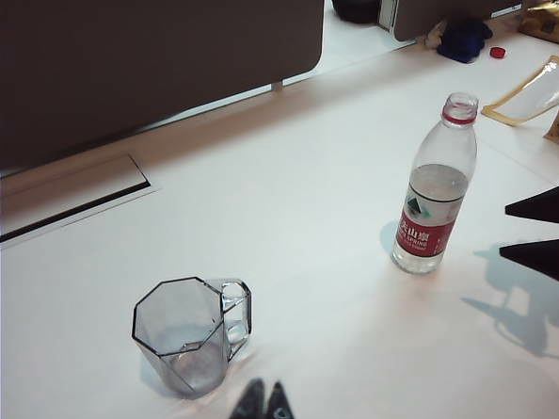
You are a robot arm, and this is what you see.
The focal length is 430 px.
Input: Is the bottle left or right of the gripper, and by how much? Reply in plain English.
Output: About 144 millimeters to the right, I think.
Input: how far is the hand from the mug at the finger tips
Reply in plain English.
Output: I'd put it at 386 millimeters.
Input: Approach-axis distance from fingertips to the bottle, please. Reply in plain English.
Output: 348 millimeters more.
